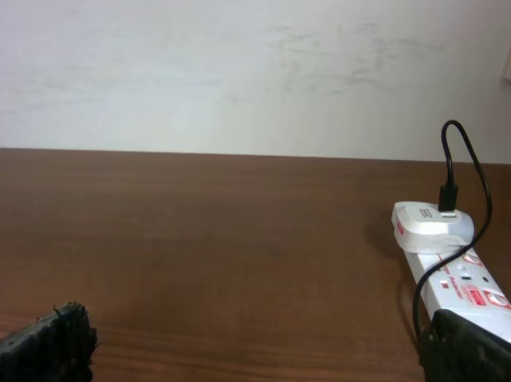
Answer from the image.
The depth at the socket located at x=473, y=288 is 12.1 inches.
To center on the socket located at x=473, y=288, the arm must translate right.
